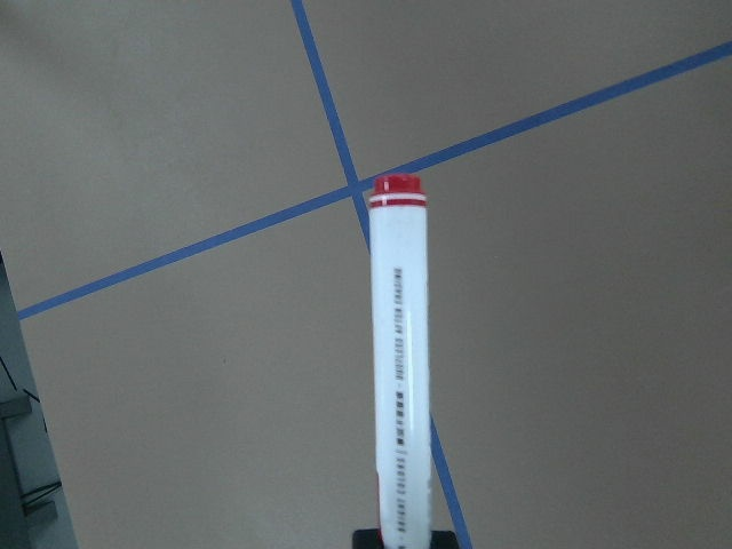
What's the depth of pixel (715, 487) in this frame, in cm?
40.8 centimetres.
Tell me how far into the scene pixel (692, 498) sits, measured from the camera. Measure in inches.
Roughly 16.2 inches from the viewpoint.
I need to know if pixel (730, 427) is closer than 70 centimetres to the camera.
yes
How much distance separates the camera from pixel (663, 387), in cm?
Somewhere near 41.7 centimetres.
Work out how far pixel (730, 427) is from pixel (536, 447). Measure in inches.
About 5.7 inches apart.
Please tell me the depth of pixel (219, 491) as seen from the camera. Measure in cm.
About 51.3 centimetres from the camera.
